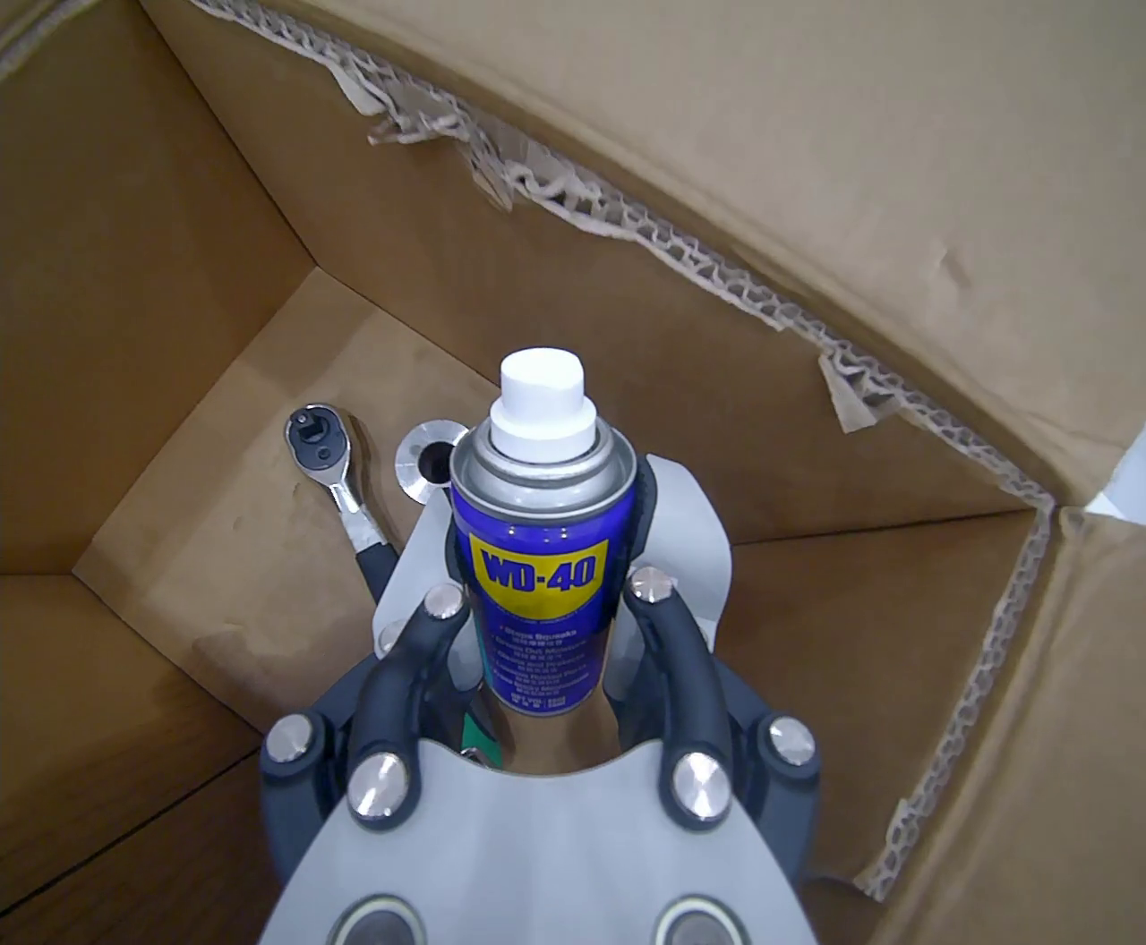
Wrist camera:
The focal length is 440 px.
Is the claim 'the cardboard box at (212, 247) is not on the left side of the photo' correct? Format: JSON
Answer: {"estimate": "no"}
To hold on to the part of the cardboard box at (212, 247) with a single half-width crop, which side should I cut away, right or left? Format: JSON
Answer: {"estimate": "right"}
